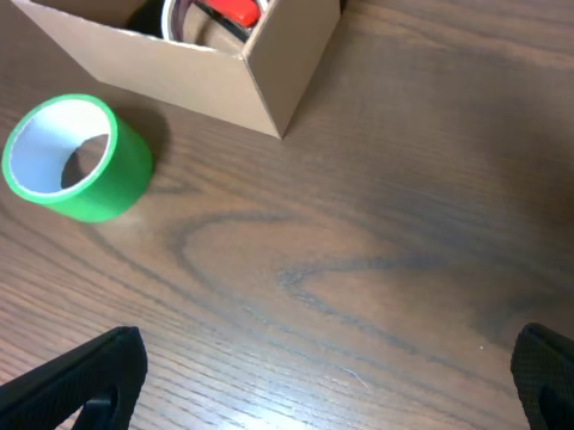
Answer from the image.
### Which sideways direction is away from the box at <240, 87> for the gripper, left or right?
right

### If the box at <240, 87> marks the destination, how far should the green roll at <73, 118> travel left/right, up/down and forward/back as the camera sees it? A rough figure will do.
right 145 mm, up 9 mm, back 48 mm

